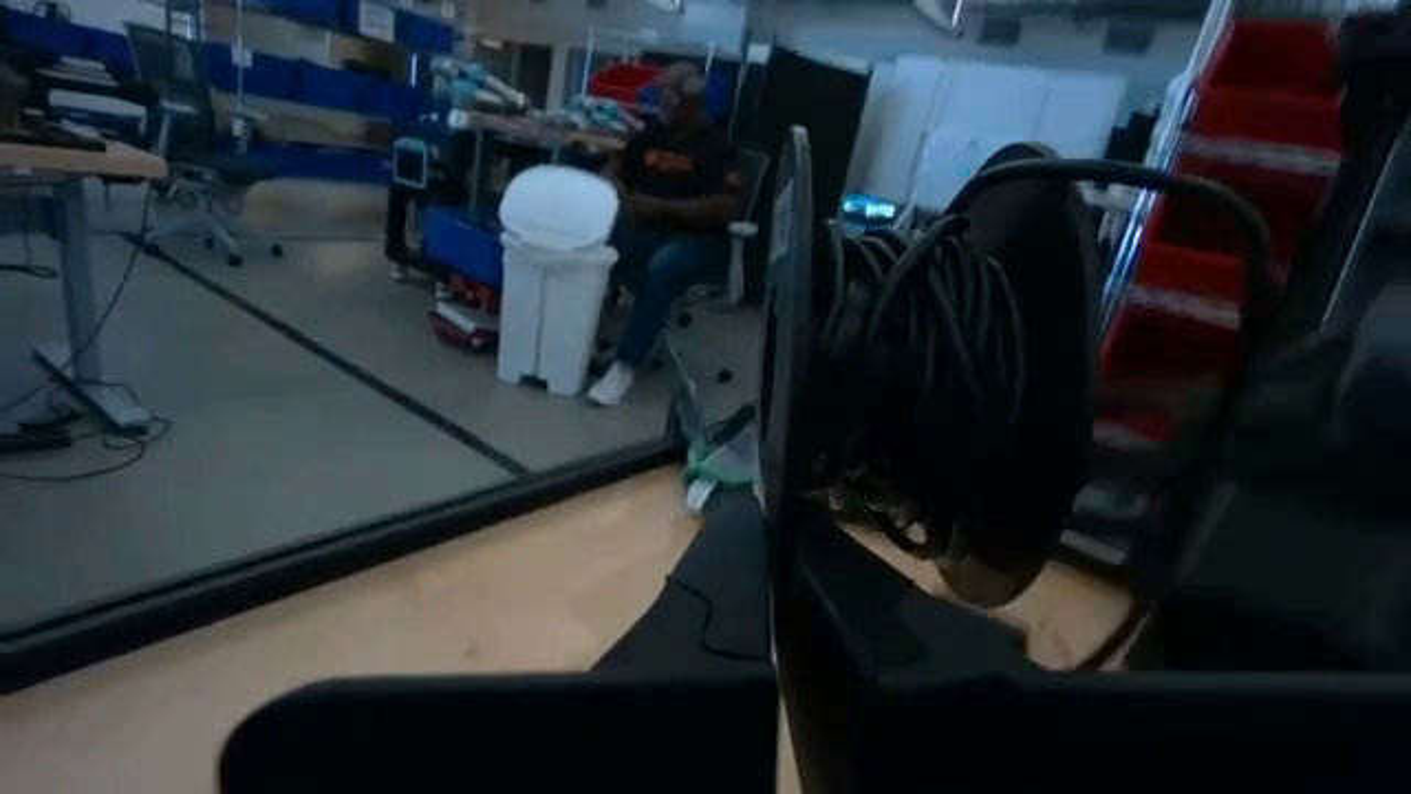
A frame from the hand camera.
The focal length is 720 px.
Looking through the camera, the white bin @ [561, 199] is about 2666 mm away.
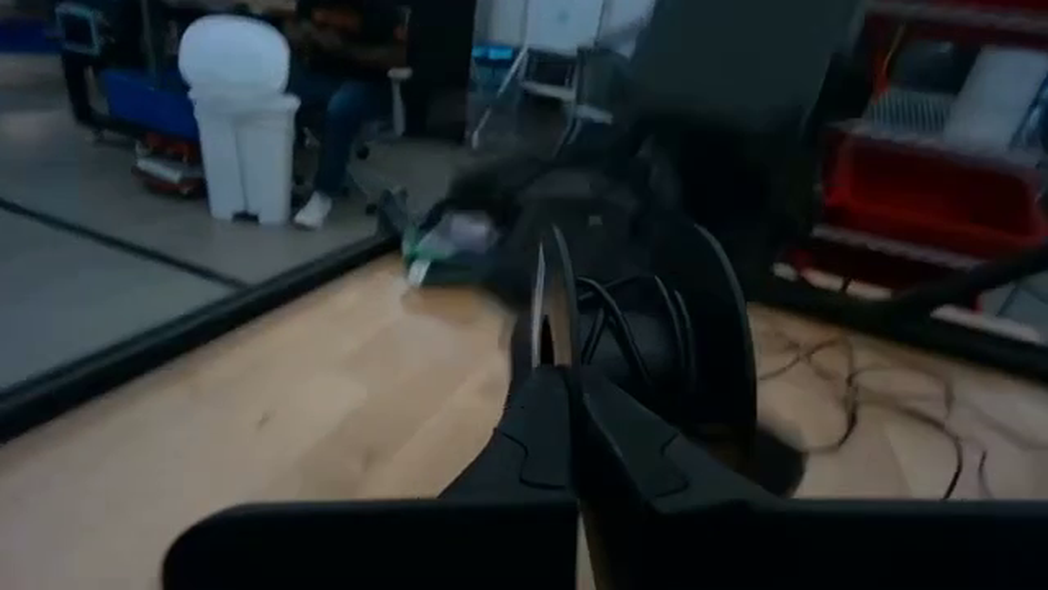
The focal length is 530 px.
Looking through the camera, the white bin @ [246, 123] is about 2431 mm away.
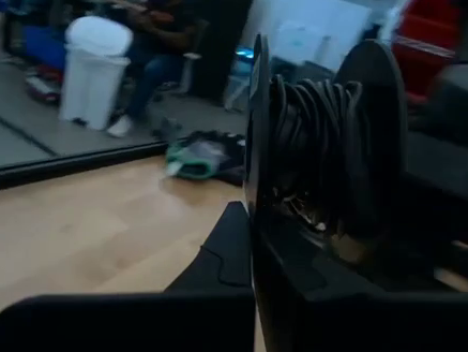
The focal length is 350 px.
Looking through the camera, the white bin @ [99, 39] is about 2531 mm away.
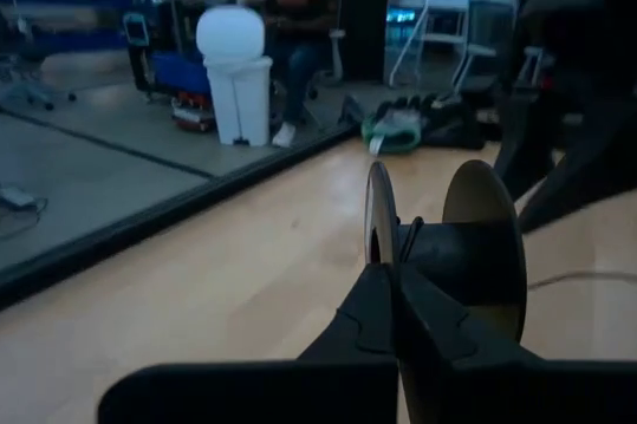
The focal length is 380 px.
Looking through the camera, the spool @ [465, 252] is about 139 mm away.
